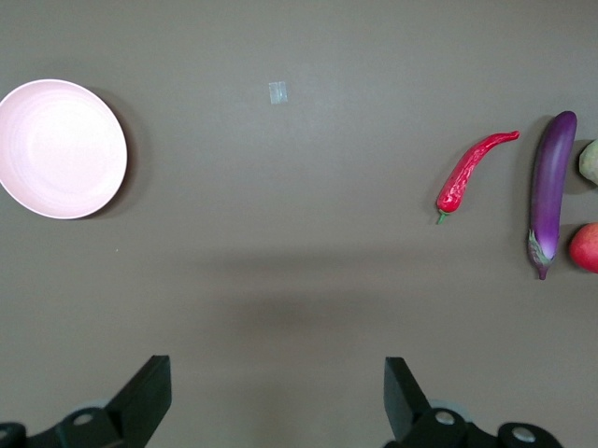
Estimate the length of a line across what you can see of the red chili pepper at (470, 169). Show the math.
Physical span ≈ 14.0 cm
Edges: (438, 207), (501, 134)
Span in the image = √((501 - 438)² + (207 - 134)²) = 96 px
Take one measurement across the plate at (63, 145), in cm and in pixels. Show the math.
Physical span ≈ 19.8 cm
Edges: (63, 80), (63, 218)
Span in the image = 218 - 80 = 138 px
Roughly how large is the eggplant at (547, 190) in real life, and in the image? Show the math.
Physical span ≈ 22.5 cm
Edges: (536, 266), (560, 113)
Span in the image = √((560 - 536)² + (266 - 113)²) = 155 px
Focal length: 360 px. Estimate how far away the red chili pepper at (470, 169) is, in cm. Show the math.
Distance from the camera = focal length · physical span / span in the image = 360 · 14.0 / 96 = 52.5 cm
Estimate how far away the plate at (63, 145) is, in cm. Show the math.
Distance from the camera = focal length · physical span / span in the image = 360 · 19.8 / 138 = 51.7 cm
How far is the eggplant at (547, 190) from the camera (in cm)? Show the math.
Distance from the camera = focal length · physical span / span in the image = 360 · 22.5 / 155 = 52.3 cm
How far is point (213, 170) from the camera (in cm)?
54.7
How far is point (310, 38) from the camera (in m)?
0.515
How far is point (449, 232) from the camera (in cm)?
56.1
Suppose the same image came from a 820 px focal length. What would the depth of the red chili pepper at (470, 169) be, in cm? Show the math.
Distance from the camera = focal length · physical span / span in the image = 820 · 14.0 / 96 = 119.6 cm
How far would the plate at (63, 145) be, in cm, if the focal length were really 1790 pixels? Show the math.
Distance from the camera = focal length · physical span / span in the image = 1790 · 19.8 / 138 = 256.8 cm
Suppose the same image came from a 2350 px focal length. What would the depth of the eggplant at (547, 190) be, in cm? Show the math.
Distance from the camera = focal length · physical span / span in the image = 2350 · 22.5 / 155 = 341.1 cm
